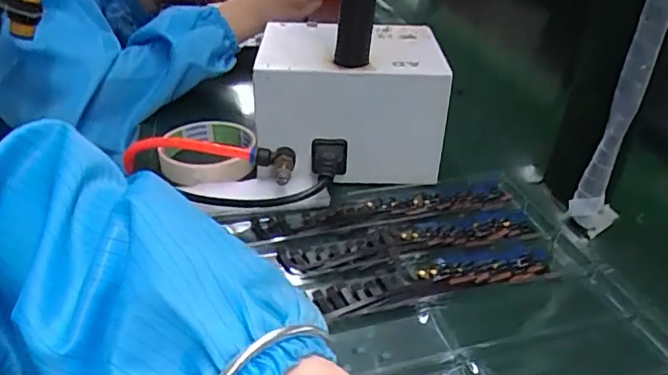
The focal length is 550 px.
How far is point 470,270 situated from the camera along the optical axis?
38.0 cm

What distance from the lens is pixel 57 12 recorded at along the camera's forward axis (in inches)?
21.68

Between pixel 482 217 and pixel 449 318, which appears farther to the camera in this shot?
pixel 482 217

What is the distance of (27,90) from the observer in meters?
0.536

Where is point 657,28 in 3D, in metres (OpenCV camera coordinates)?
(0.206, -0.101, 0.351)

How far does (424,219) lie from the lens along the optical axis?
0.427m

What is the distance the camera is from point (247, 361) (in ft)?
0.577

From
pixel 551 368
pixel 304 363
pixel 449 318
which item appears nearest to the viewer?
pixel 304 363

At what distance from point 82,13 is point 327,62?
30.0cm

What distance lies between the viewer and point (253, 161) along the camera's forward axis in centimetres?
45.4

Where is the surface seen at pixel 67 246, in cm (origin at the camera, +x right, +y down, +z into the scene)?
(-10.5, 2.3, 21.8)

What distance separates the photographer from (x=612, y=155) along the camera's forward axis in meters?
0.399

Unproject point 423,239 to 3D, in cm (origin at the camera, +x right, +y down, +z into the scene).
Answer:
(6.6, 3.9, 40.7)

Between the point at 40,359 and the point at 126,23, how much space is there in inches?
31.74

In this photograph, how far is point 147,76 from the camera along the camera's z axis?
566mm

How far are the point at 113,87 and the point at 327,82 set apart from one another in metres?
0.258

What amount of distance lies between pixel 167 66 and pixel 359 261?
1.025 ft

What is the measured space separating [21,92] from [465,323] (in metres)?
0.467

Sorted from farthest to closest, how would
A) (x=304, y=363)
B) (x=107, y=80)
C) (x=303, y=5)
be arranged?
(x=303, y=5), (x=107, y=80), (x=304, y=363)

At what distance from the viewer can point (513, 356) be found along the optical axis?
1.043 feet

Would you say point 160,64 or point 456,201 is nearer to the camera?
point 456,201

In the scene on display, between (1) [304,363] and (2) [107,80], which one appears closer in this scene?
(1) [304,363]

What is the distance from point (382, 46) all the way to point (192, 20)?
0.205 meters
